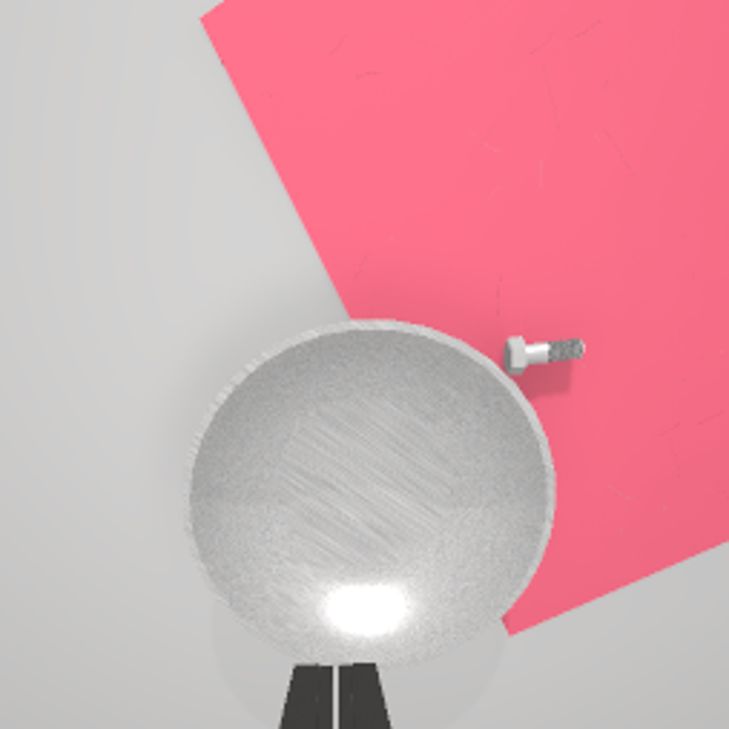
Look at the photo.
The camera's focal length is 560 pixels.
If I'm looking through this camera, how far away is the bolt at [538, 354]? 9.1 inches
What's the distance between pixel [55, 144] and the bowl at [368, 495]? 6.9 inches
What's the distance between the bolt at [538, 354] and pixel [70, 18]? 7.9 inches
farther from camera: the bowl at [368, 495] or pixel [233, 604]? The bowl at [368, 495]
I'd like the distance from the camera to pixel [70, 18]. 8.9 inches
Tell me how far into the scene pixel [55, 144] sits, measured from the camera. 8.9 inches
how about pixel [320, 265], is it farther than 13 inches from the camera No
